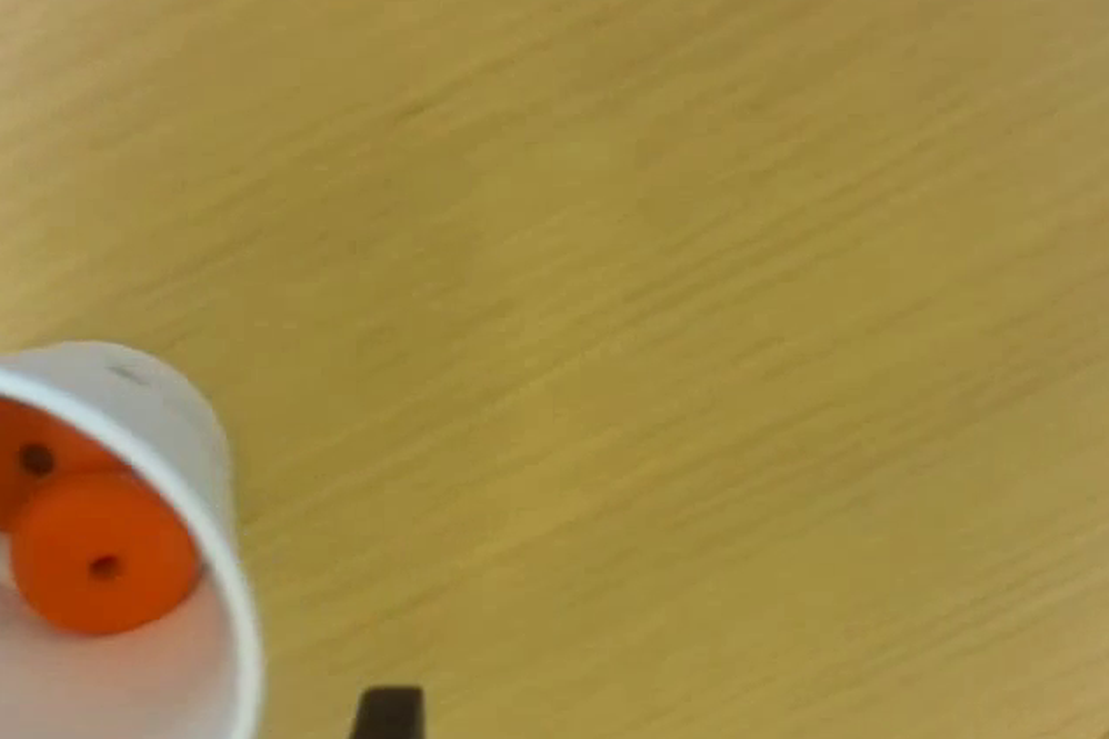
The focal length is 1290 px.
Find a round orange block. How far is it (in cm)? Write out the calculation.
Position in the image: (107, 564)
Endpoints: (62, 477), (136, 627)
Apparent size = √((136 - 62)² + (627 - 477)²) = 167 px
Real size ≈ 3.6 cm
Distance = focal length × real size / apparent size = 1290 × 3.6 / 167 = 27.8 cm
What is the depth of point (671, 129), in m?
0.273
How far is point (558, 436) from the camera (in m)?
0.293
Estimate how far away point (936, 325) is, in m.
0.293
